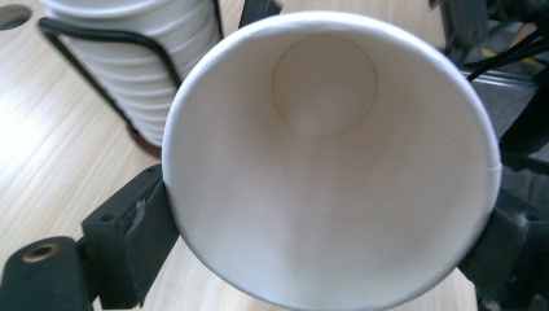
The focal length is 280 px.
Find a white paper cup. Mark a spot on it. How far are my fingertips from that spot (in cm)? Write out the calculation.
Where the fingertips would meet: pixel (298, 174), depth: about 11.4 cm
White paper cup: pixel (332, 166), depth: about 12.3 cm
Forward = object depth - fingertip depth = 12.3 - 11.4 = 0.9 cm
Right of the fingertips: about 1.5 cm
Down from the fingertips: about -0.3 cm
Straight-line distance = sqrt(forward^2 + right^2 + down^2) = sqrt(0.9^2 + 1.5^2 + (-0.3)^2) = 1.8 cm
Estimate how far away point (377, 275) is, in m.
0.087
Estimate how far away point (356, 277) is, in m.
0.089
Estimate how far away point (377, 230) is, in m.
0.095
